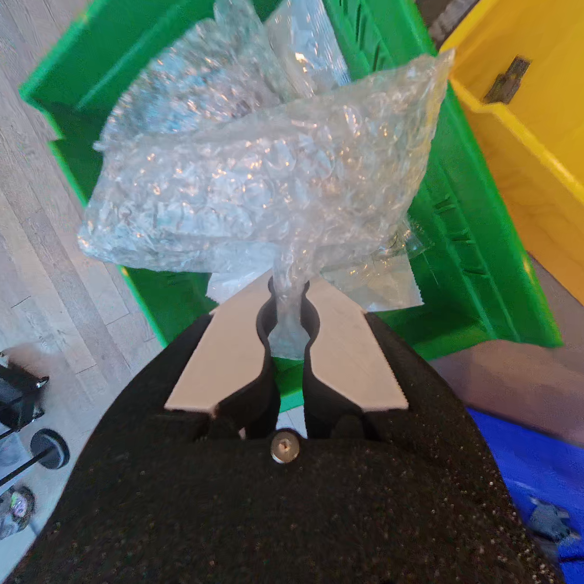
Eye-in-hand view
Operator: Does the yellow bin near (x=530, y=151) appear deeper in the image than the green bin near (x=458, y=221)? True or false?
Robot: false
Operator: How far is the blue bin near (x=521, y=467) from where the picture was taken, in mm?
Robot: Around 156 mm.
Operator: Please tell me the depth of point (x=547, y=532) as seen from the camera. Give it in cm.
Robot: 23.2 cm.
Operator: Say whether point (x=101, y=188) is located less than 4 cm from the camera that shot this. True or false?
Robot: false
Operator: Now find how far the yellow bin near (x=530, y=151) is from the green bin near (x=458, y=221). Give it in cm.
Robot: The distance is about 4.3 cm.
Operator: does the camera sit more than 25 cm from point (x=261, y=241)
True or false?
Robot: false
